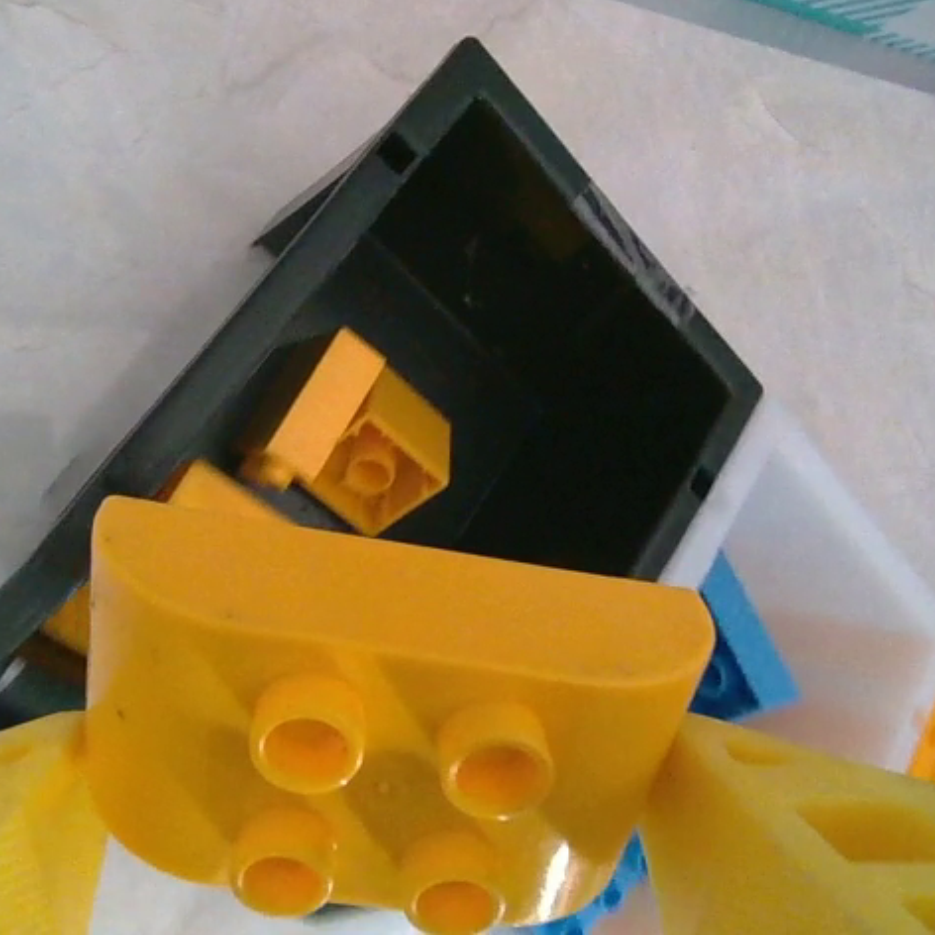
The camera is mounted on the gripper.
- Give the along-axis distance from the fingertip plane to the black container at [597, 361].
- To be level with the black container at [597, 361], the gripper must still advance 14.6 centimetres.
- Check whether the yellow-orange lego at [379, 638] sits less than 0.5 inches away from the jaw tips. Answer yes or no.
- No.
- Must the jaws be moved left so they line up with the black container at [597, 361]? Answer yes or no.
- No.
